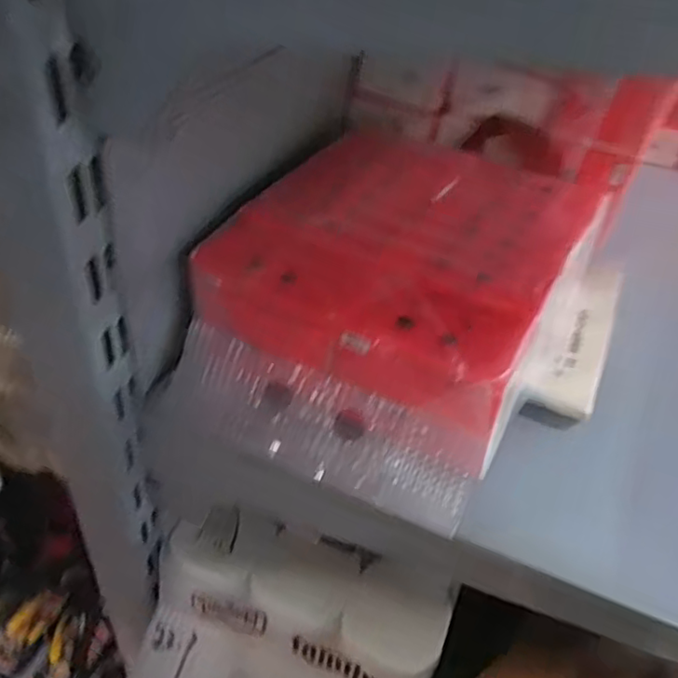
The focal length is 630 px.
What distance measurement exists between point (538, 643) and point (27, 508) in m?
0.79

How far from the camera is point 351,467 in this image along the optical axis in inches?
14.37

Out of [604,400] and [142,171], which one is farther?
[604,400]

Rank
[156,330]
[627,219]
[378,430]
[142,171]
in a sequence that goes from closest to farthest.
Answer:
[142,171]
[378,430]
[156,330]
[627,219]

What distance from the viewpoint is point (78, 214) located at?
0.31 m

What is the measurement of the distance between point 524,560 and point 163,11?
1.076 ft

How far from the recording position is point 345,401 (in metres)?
0.37

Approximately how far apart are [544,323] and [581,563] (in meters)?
0.19

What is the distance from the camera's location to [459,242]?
0.41 meters

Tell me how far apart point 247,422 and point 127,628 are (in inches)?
13.98

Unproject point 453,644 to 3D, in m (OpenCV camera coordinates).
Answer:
(0.087, 0.232, 0.479)

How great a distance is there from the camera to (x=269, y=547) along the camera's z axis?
1.720ft

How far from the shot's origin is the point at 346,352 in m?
0.36

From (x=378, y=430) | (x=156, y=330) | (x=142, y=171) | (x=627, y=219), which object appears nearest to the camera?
(x=142, y=171)

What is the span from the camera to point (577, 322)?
0.48 meters

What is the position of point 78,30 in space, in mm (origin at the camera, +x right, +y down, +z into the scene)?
(-107, -127, 259)

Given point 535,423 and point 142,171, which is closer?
point 142,171

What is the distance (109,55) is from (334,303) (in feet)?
0.56

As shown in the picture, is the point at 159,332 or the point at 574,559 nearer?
the point at 574,559

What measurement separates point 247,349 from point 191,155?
0.391ft

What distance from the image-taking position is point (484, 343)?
1.092 feet

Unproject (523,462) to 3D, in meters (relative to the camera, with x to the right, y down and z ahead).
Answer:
(0.111, 0.074, 0.378)

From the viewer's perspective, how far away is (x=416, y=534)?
0.53 meters
